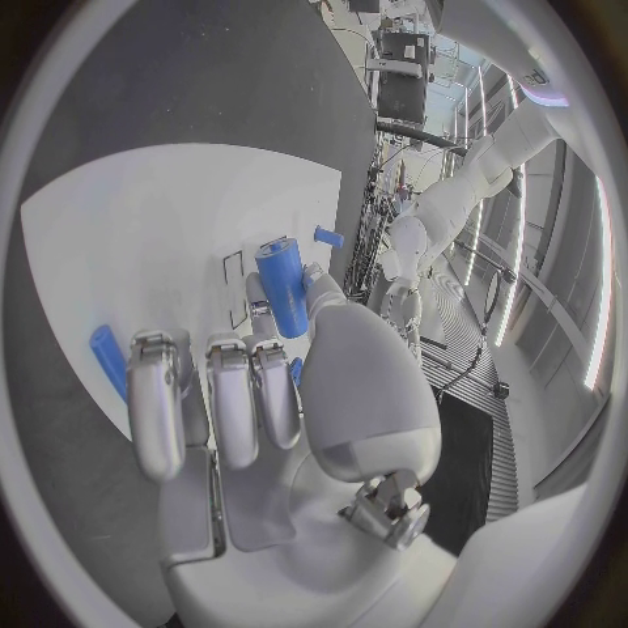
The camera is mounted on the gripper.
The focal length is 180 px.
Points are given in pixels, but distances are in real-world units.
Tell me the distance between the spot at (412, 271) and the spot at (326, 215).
20 centimetres.
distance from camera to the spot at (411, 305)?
33 centimetres.
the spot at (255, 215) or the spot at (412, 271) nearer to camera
The spot at (255, 215).
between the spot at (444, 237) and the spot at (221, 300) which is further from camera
The spot at (444, 237).
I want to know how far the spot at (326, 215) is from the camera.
28 centimetres.
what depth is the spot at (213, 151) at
9 centimetres.
